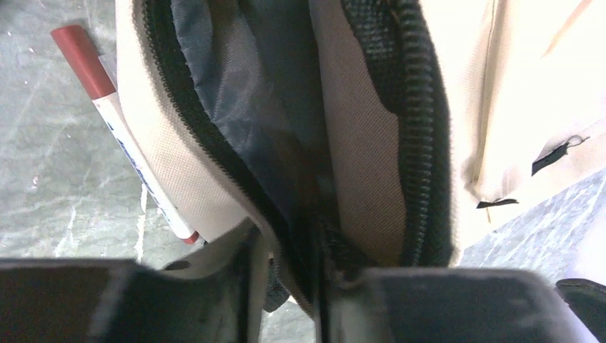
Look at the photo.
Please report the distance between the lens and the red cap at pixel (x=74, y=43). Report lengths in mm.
Approximately 132 mm.
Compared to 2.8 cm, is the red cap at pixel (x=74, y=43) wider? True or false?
False.
